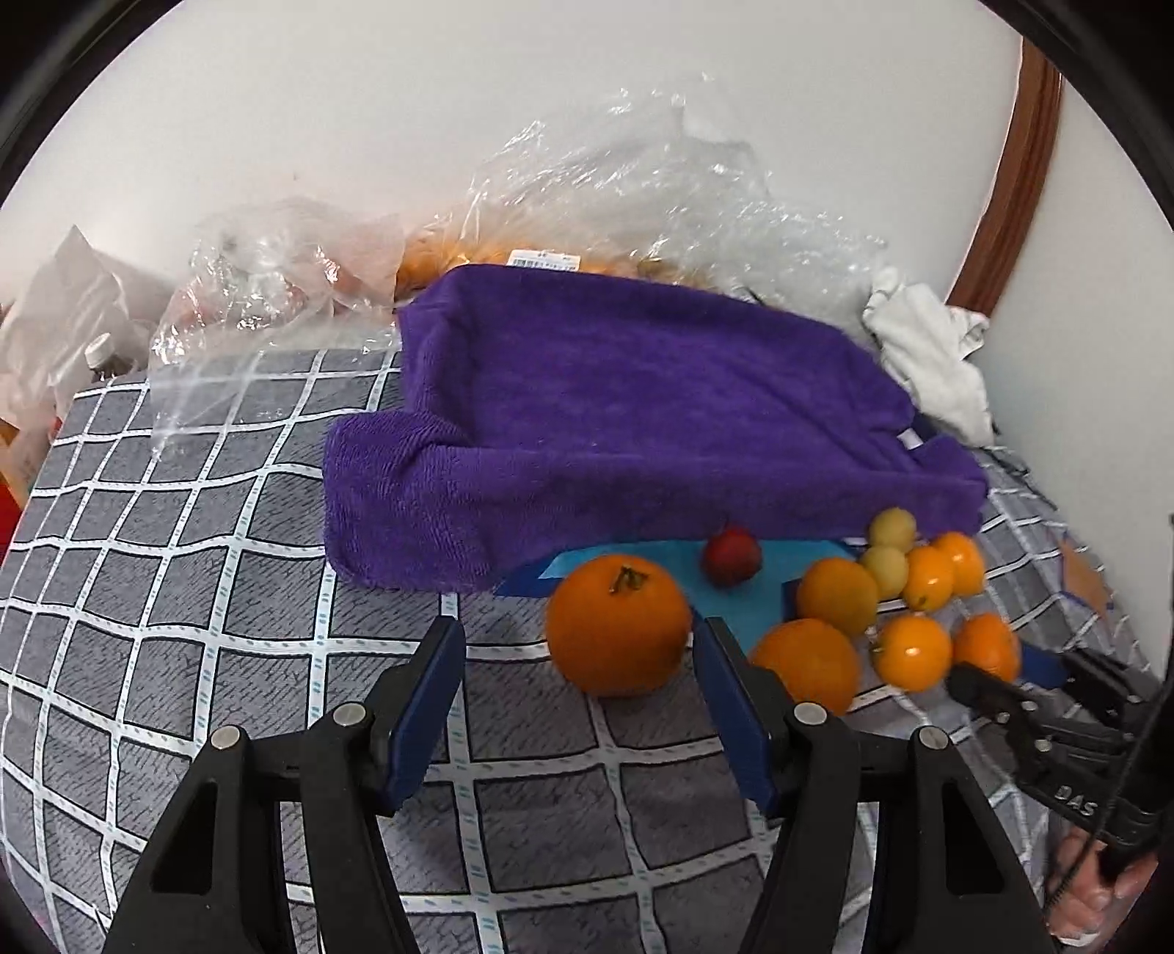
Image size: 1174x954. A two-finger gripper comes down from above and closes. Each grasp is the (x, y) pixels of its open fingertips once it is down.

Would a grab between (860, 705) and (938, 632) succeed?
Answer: Yes

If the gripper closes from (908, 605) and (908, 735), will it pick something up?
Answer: Yes

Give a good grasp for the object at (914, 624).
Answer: [[894, 605], [916, 727]]

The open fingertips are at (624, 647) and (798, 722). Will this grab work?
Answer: No

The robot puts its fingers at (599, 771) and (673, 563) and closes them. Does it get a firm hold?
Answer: Yes

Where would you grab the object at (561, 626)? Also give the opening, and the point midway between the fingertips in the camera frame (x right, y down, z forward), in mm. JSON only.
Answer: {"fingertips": [[518, 595], [702, 685]], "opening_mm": 64, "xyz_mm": [9, 41, 133]}

